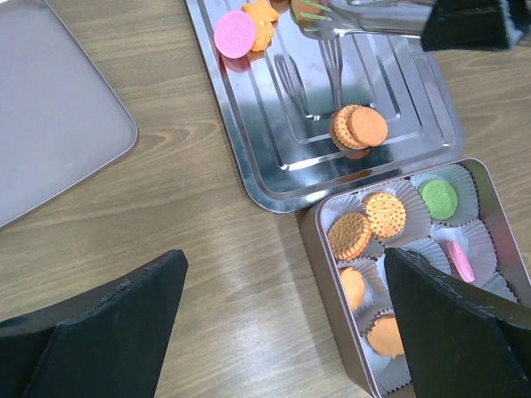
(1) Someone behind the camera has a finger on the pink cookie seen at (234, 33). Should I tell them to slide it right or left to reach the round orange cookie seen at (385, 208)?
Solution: right
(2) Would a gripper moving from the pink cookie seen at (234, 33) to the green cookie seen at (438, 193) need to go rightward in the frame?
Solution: yes
